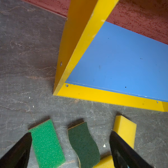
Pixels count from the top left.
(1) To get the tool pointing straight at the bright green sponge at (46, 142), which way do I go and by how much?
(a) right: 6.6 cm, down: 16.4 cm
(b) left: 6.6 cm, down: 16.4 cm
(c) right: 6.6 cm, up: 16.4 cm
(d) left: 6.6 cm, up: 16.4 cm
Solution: b
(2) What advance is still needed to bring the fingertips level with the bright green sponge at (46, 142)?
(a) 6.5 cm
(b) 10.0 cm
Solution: b
